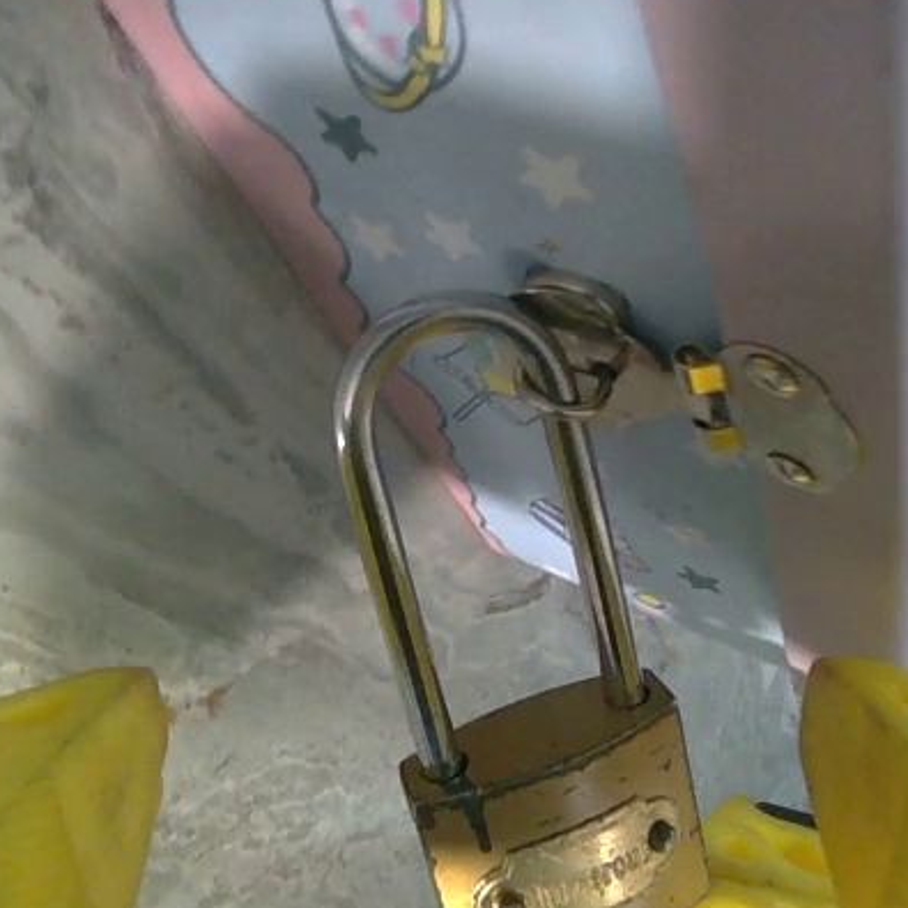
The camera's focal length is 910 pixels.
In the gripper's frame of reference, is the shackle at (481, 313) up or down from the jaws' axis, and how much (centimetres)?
The up/down offset of the shackle at (481, 313) from the tool axis, in the end effector's frame, is 3.9cm up.
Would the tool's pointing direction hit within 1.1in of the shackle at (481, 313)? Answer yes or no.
No.
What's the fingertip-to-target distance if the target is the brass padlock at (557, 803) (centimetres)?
Straight-line range from the fingertips to the brass padlock at (557, 803): 1.3cm.
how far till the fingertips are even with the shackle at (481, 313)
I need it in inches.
Along where the gripper points, the separation between its tips and the shackle at (481, 313) is 0.5in.
